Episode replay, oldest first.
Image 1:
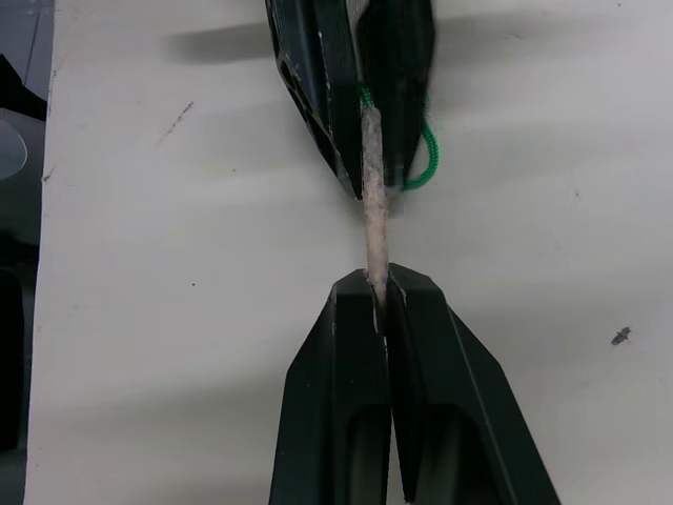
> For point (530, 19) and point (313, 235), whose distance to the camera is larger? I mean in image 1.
point (530, 19)
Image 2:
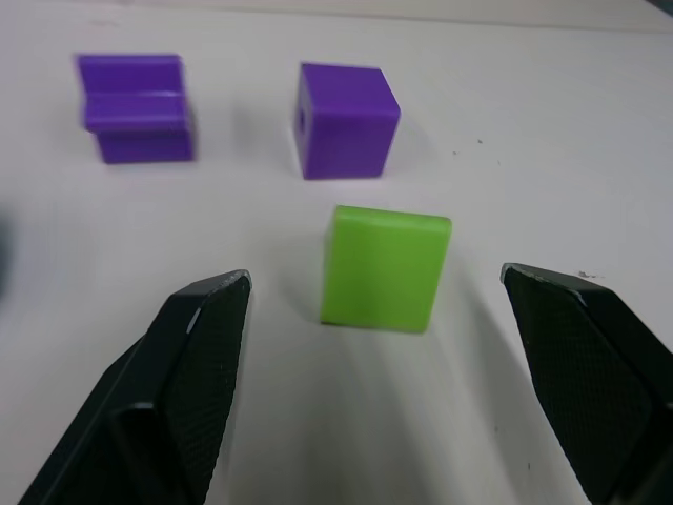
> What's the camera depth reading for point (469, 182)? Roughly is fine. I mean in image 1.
129 millimeters
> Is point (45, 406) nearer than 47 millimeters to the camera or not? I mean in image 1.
no
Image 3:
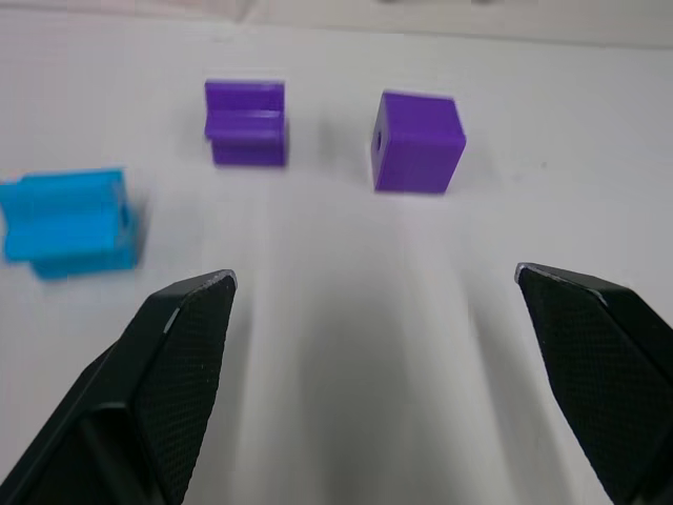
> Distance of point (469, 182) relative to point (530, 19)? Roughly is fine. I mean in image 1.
77 millimeters
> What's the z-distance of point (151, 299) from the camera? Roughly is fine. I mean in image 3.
74 millimeters
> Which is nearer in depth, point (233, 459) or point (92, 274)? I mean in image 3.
point (233, 459)
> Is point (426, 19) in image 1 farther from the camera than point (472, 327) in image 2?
no
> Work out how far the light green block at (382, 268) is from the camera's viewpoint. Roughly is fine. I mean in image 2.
114 millimeters
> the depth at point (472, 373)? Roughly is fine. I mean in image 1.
63 millimeters
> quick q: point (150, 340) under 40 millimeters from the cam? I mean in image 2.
no
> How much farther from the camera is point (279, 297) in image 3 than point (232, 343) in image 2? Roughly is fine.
54 millimeters
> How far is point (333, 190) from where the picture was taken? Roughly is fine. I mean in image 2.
168 millimeters
